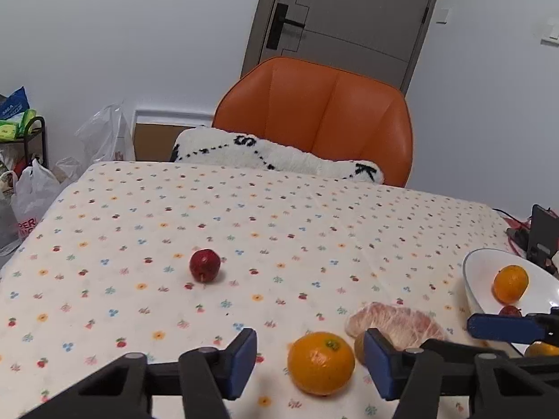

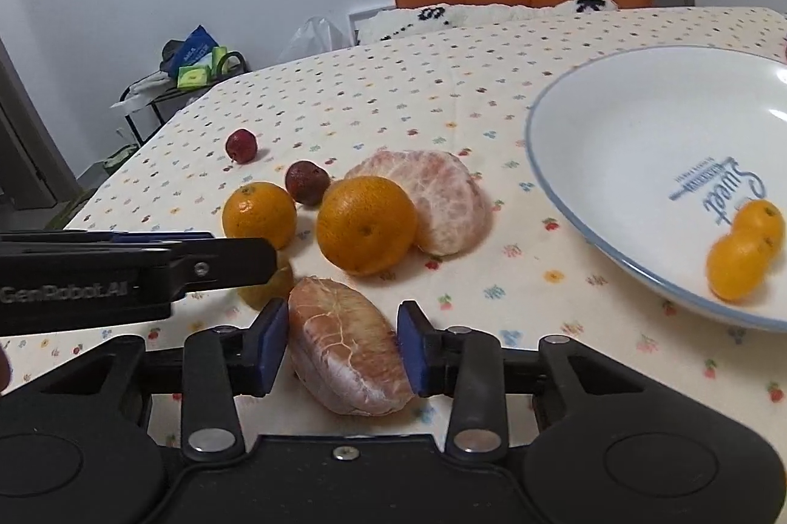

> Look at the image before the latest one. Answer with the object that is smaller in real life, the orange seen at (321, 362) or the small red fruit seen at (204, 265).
the small red fruit
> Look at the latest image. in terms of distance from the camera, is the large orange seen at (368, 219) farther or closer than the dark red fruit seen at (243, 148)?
closer
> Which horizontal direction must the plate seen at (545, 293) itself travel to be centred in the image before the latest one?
left
